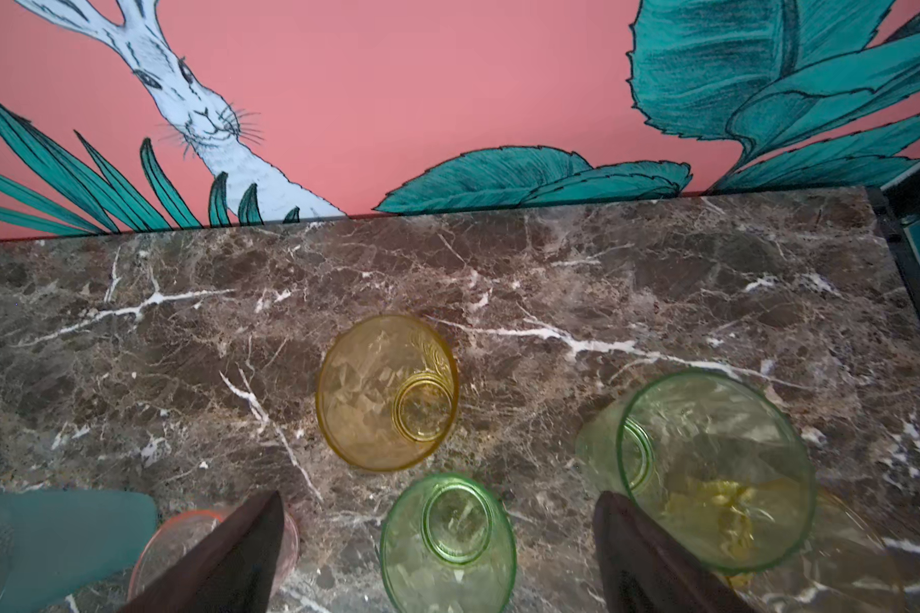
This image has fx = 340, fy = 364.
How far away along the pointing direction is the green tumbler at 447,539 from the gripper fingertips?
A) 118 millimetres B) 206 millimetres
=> A
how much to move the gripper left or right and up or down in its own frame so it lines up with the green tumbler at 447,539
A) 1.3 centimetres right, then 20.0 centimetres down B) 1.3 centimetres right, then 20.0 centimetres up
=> A
